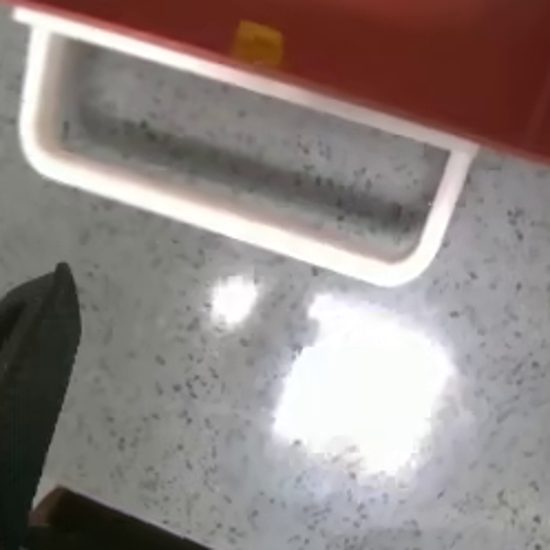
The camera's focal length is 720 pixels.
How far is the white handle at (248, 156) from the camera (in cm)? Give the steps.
Actual span ≈ 14.7 cm
Opposite edges: (25, 85), (448, 221)
Span in pixels = √((448 - 25)² + (221 - 85)²) = 444 px
Distance from the camera = focal length · actual span / span in pixels = 720 · 14.7 / 444 = 23.8 cm
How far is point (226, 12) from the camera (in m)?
0.256
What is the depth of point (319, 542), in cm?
31.5
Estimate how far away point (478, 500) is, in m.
0.296
